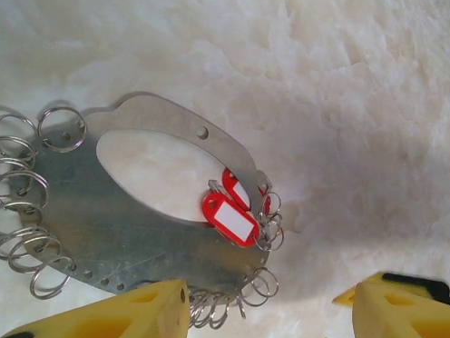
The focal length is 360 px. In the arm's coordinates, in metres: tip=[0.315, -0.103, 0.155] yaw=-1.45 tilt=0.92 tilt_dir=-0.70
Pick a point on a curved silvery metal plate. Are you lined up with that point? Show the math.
Curved silvery metal plate: at (124, 244)
Going straight down, the gripper lands at: (94, 251)
Offset right in the picture ≈ 0.016 m
Offset up in the picture ≈ 0.003 m
Picture right, in the arm's axes = (cos(yaw), sin(yaw)) = (cos(-1.45), sin(-1.45)) = (0.121, -0.993)
Picture up, in the arm's axes = (-sin(yaw), cos(yaw)) = (0.993, 0.121)
Move = offset right * picture right + offset up * picture up = 0.016 * (0.121, -0.993) + 0.003 * (0.993, 0.121) = (0.005, -0.016) m
Target = tip + move = (0.315, -0.103) + (0.005, -0.016) = (0.320, -0.119) m
Length of the move = sqrt(0.005^2 + (-0.016)^2) = 0.017 m
Lined up (within 0.02 m)? 0.017 < 0.02, so yes
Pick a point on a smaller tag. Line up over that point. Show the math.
Smaller tag: at (239, 228)
Going straight down, the gripper lands at: (94, 251)
Offset right in the picture ≈ 0.095 m
Offset up in the picture ≈ 0.011 m
Picture right, in the arm's axes = (cos(yaw), sin(yaw)) = (cos(-1.45), sin(-1.45)) = (0.121, -0.993)
Picture up, in the arm's axes = (-sin(yaw), cos(yaw)) = (0.993, 0.121)
Move = offset right * picture right + offset up * picture up = 0.095 * (0.121, -0.993) + 0.011 * (0.993, 0.121) = (0.022, -0.093) m
Target = tip + move = (0.315, -0.103) + (0.022, -0.093) = (0.337, -0.196) m
Length of the move = sqrt(0.022^2 + (-0.093)^2) = 0.096 m
Lined up to begin with (within 0.02 m)? 0.096 >= 0.02, so no
